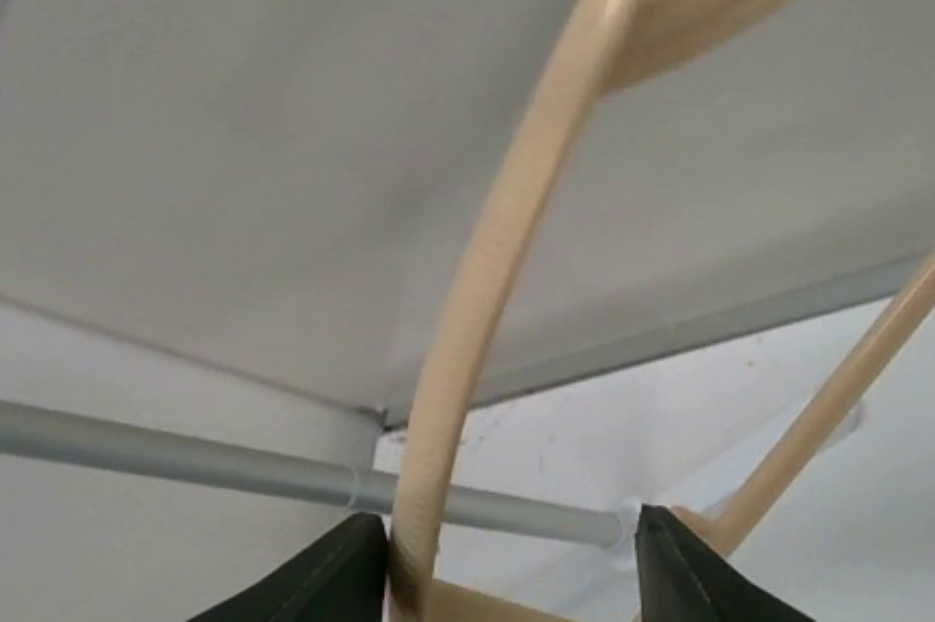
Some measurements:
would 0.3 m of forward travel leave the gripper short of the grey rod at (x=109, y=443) No.
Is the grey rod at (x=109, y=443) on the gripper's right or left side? Left.
